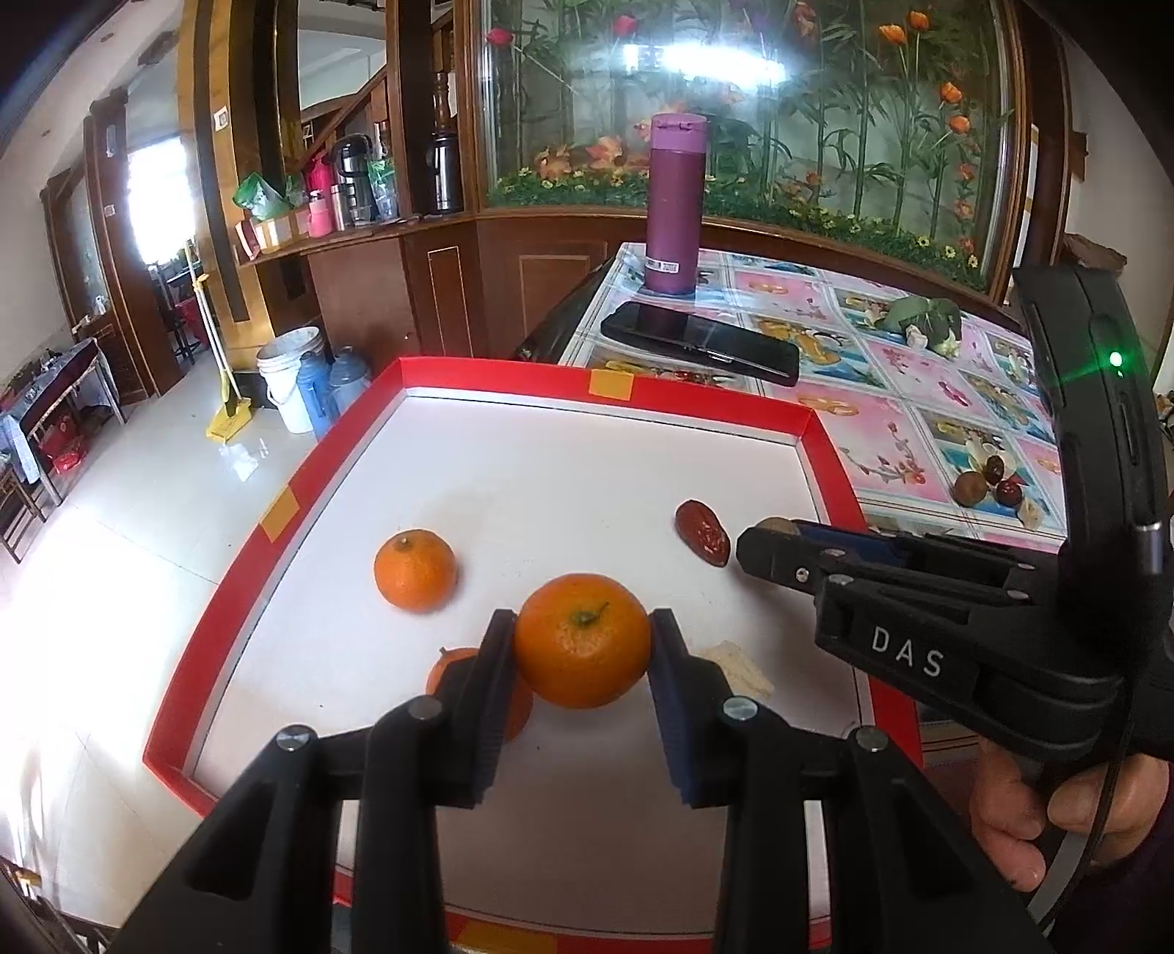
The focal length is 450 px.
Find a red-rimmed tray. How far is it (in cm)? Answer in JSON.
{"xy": [830, 448], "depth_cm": 21.8}
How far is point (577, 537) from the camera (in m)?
0.20
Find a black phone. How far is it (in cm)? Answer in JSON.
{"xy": [698, 342], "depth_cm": 34.5}
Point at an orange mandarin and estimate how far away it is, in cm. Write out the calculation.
Location: (584, 639)
Endpoints: (513, 641), (651, 641)
Size in pixels = 651 - 513 = 138 px
True size ≈ 3.3 cm
Depth = focal length * true size / size in pixels = 450 * 3.3 / 138 = 10.8 cm
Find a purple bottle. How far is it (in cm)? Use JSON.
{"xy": [676, 206], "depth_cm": 40.7}
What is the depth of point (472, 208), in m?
1.18
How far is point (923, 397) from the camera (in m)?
0.33
